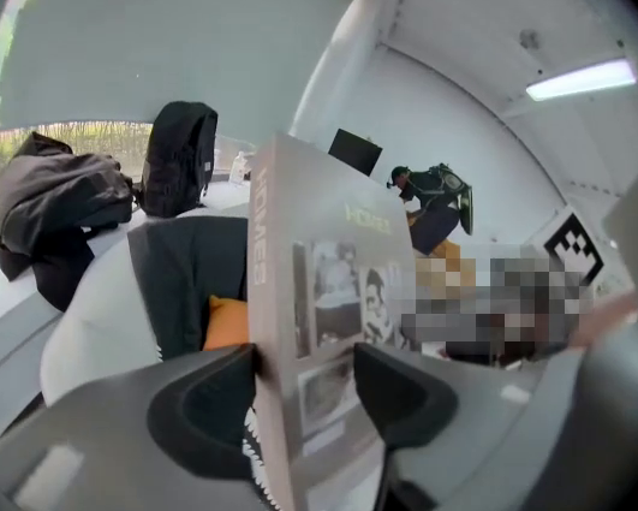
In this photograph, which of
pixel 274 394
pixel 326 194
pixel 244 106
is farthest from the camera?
pixel 244 106

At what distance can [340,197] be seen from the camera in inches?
4.26

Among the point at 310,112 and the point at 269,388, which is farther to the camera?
the point at 310,112

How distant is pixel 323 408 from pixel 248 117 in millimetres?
1207

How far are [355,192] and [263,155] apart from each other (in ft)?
0.203

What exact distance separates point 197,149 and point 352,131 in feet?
7.825

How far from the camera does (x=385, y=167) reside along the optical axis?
2.331 metres

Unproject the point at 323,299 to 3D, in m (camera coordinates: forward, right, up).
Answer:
(0.094, 0.003, -0.024)

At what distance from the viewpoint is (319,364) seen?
87 mm

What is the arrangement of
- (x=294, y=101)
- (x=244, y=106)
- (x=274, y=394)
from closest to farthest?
(x=274, y=394)
(x=244, y=106)
(x=294, y=101)

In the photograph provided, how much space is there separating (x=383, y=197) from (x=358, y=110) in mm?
2779

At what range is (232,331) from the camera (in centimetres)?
38.8

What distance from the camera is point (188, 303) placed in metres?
0.366

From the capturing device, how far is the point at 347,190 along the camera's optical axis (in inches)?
4.41

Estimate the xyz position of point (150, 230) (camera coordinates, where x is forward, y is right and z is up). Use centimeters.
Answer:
(30.0, -36.5, 5.5)

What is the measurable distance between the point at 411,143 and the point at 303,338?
289.2 centimetres

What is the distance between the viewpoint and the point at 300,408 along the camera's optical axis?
7.8 cm

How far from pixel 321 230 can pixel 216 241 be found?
462 millimetres

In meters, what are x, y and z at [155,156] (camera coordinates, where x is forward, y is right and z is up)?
(0.368, -0.469, 0.290)

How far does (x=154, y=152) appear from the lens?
0.362 metres

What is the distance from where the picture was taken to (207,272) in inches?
16.95

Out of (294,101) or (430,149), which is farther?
(430,149)

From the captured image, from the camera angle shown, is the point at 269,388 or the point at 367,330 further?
the point at 367,330
